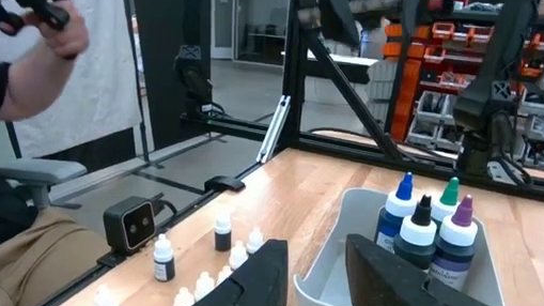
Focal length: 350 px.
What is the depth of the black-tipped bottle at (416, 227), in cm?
27.0
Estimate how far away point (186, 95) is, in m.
0.803
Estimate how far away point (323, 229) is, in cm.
45.4
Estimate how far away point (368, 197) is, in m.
0.371
